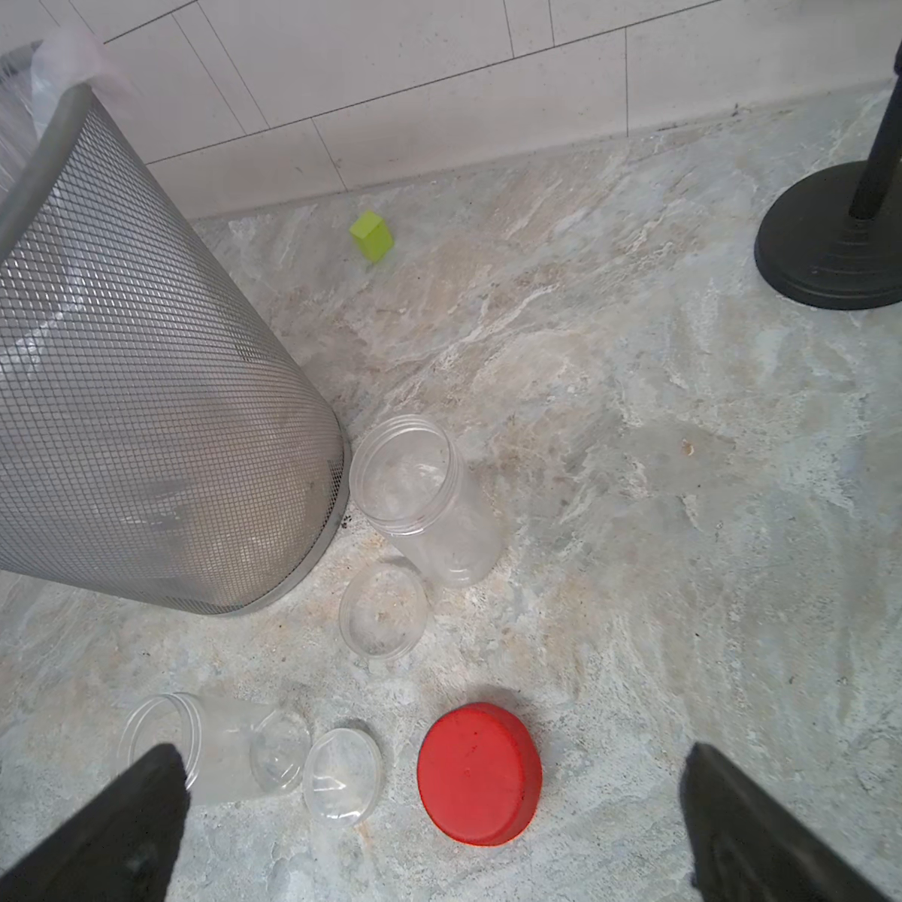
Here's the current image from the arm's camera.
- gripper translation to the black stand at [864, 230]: 0.292 m to the right; 0.076 m up; 0.312 m forward.
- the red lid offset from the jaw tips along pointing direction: 0.129 m.
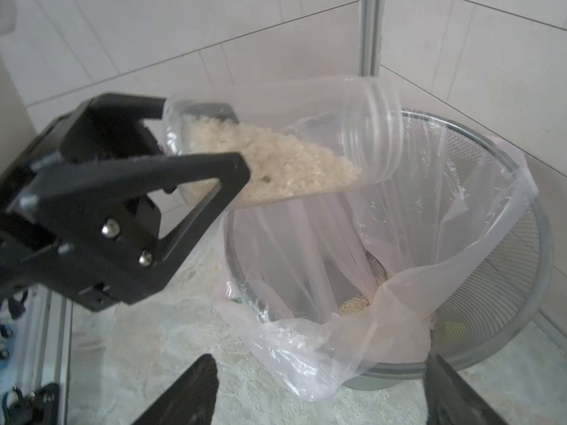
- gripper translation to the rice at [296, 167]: 0.011 m to the left; 0.045 m up; 0.078 m forward.
